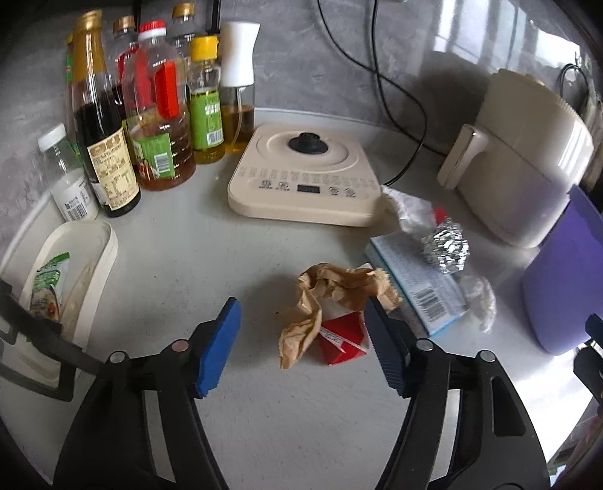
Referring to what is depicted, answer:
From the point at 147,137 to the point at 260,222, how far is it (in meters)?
0.168

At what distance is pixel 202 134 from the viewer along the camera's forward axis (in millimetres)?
268

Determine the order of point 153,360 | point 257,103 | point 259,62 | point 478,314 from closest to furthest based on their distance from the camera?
point 153,360, point 478,314, point 259,62, point 257,103

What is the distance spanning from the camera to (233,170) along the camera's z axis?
0.297 meters

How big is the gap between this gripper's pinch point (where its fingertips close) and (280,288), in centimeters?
5.8

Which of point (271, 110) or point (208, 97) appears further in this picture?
point (271, 110)

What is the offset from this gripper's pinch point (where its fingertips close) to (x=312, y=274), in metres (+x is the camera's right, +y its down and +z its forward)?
(0.009, -0.010, 0.042)

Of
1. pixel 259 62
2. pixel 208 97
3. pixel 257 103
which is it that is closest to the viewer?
pixel 208 97

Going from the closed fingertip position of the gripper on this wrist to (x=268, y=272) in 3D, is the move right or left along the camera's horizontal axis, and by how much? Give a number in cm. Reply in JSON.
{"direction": "left", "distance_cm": 2.7}

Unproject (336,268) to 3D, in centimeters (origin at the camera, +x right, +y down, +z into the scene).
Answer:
(2.6, 1.9, 16.6)

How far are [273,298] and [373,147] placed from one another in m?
0.335

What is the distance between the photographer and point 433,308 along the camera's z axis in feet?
0.527

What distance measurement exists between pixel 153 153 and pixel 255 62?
0.224 meters

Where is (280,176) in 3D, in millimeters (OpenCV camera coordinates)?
(-22, -72, 248)

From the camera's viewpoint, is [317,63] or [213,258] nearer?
[213,258]

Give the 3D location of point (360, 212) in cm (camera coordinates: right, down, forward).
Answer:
(5.9, -2.9, 22.1)

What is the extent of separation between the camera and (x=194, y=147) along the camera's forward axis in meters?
0.280

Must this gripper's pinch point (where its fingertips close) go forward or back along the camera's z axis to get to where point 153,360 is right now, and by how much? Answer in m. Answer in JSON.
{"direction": "back", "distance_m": 0.070}

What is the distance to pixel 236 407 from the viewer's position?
11.9 cm

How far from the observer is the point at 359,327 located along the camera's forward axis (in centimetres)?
16.2

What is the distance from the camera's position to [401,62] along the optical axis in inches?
10.70

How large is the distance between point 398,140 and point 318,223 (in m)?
0.267

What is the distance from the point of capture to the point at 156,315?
153 mm

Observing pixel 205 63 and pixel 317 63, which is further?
pixel 317 63

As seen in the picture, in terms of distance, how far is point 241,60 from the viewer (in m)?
0.234

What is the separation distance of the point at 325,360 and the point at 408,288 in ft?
0.286

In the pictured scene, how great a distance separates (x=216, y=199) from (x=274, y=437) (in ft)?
0.785
